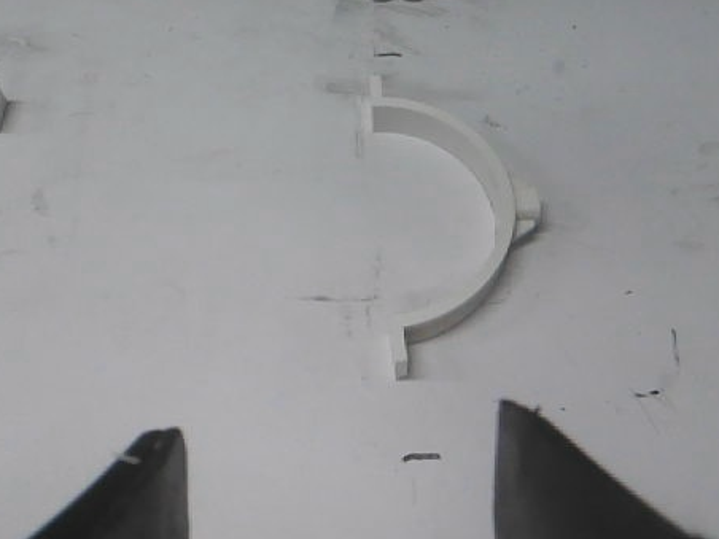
The camera sees the spot at (x=295, y=248) at a depth of 36.9 centimetres.
The estimated depth of the spot at (x=108, y=438) from the camera is 32.8 centimetres.
From the viewpoint of this photo, the spot at (x=234, y=444) is 32.6 centimetres away.
The real-world distance between the spot at (x=482, y=43) and the spot at (x=172, y=13) is approximately 17.3 centimetres.
Seen from the camera, of the spot at (x=194, y=291) and the spot at (x=482, y=43) the further one is the spot at (x=482, y=43).
The nearer to the camera, of the spot at (x=172, y=13) and the spot at (x=678, y=390), is the spot at (x=678, y=390).
